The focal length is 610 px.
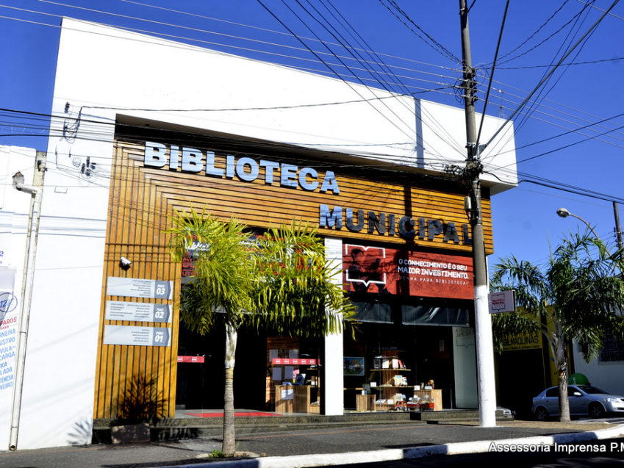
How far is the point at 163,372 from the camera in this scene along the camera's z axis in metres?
13.6

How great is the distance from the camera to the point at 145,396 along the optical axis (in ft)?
43.7

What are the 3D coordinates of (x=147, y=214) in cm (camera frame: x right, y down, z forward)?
(-385, -45, 1425)

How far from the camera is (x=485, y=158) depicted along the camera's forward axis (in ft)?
58.5

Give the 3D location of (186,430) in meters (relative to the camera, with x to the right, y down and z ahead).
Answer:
(-2.71, 4.25, 13.15)

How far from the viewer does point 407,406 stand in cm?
1767

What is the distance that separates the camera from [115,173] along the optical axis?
46.3 feet

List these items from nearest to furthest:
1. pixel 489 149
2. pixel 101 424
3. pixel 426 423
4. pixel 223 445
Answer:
pixel 223 445
pixel 101 424
pixel 426 423
pixel 489 149

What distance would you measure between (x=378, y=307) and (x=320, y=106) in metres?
5.82

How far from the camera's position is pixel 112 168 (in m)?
14.1

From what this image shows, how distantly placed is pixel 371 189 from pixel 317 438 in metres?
7.56

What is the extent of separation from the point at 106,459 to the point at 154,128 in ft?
24.8

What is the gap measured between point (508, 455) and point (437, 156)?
9.70 metres

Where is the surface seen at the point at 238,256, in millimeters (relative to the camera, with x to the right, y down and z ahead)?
(-1257, 389, 10437)

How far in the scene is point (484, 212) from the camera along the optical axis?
1899 centimetres

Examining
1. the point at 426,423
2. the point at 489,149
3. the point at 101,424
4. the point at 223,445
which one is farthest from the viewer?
the point at 489,149

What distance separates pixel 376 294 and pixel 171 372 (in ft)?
20.0

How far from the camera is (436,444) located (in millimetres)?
11509

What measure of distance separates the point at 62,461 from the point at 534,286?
12904mm

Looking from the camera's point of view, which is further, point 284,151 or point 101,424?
point 284,151

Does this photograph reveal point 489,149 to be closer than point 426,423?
No

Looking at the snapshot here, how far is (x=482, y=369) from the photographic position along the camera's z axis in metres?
14.6

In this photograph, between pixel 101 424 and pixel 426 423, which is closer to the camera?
pixel 101 424
